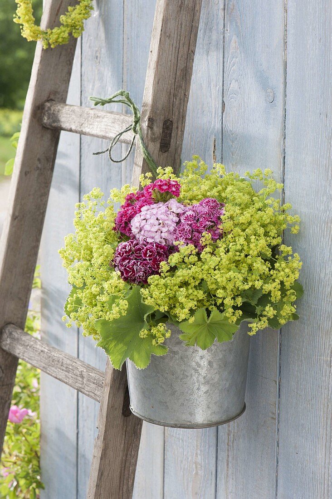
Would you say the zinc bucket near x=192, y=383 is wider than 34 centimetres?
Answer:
no
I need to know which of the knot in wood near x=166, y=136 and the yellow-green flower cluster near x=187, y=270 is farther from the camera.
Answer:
the knot in wood
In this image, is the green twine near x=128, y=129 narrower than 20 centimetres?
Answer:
yes
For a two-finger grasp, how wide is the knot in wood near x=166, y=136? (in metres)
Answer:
approx. 0.015 metres
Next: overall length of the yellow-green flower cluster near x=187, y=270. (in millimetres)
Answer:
approx. 293 millimetres
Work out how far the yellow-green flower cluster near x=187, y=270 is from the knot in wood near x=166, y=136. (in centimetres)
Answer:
approx. 27.7 centimetres
